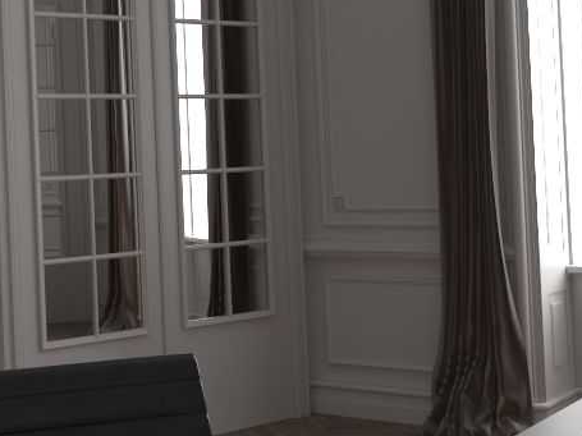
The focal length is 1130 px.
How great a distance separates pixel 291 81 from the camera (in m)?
5.31

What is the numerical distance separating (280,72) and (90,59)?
3.36 ft

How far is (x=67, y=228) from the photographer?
456cm

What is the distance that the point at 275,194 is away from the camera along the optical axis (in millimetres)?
5279

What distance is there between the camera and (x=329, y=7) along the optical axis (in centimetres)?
530

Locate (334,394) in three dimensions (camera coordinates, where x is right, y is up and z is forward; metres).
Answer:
(0.20, -0.82, 5.40)

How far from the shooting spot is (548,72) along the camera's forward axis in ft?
16.2

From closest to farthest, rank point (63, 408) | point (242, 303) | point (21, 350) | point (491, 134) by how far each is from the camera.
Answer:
point (63, 408)
point (21, 350)
point (491, 134)
point (242, 303)

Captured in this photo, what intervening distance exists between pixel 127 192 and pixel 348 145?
1.13 meters

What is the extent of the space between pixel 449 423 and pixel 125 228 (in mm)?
1573

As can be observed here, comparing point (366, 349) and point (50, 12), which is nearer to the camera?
point (50, 12)

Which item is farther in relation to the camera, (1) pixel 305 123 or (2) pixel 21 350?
(1) pixel 305 123

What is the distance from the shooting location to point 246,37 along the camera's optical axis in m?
5.15

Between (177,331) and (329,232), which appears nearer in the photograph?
(177,331)

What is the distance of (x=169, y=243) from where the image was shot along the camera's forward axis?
16.0 feet

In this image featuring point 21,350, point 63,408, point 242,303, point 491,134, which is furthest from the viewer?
point 242,303

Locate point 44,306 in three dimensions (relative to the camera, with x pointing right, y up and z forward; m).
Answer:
(-0.98, -0.35, 4.48)

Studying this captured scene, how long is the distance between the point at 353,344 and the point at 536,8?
1.73 meters

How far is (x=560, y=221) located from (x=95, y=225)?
6.65 ft

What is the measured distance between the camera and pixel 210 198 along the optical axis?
5.03 metres

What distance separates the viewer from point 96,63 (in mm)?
4632

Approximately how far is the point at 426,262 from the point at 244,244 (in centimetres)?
81

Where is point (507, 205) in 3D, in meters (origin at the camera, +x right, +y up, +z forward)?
(0.91, 0.06, 4.88)
